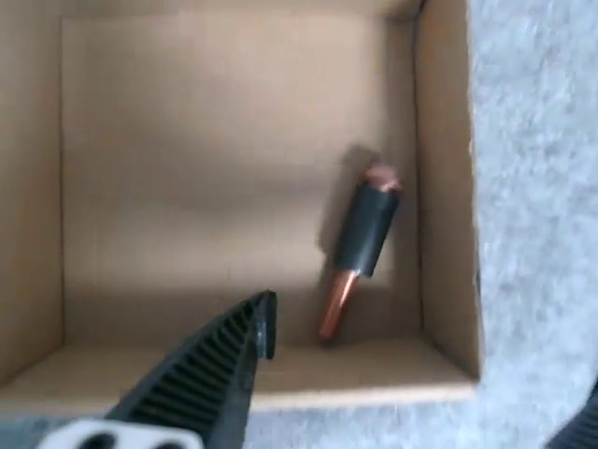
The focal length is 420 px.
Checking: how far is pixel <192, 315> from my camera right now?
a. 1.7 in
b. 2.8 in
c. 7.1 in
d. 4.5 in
c
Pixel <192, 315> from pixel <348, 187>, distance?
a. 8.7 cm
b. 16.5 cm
a
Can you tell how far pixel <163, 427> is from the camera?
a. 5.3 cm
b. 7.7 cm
b
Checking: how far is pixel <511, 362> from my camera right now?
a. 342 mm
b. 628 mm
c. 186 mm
c
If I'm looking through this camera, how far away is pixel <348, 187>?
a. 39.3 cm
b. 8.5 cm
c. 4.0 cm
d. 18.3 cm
d
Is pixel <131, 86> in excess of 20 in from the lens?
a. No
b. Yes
a
